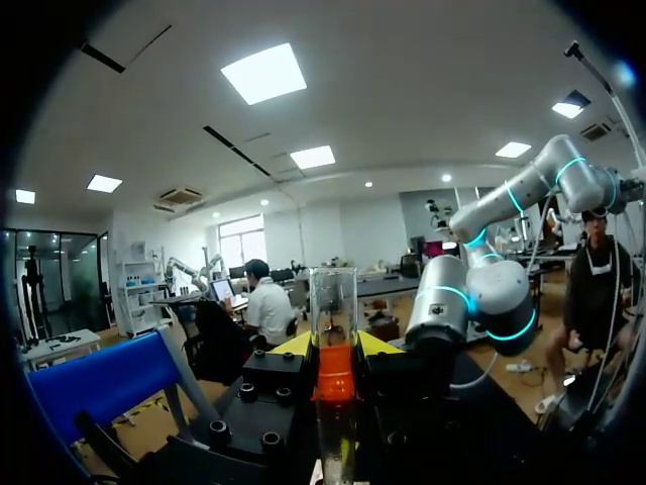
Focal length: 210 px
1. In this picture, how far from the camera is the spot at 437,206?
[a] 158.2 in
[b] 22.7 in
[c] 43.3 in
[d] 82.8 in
d
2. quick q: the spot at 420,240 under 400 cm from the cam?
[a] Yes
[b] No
b
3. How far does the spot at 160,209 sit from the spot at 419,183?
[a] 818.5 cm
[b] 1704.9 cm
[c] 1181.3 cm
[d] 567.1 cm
d
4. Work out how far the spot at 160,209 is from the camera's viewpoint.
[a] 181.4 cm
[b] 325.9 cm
b
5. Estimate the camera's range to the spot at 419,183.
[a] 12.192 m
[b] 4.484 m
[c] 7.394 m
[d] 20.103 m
b
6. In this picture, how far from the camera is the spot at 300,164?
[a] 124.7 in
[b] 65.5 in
a
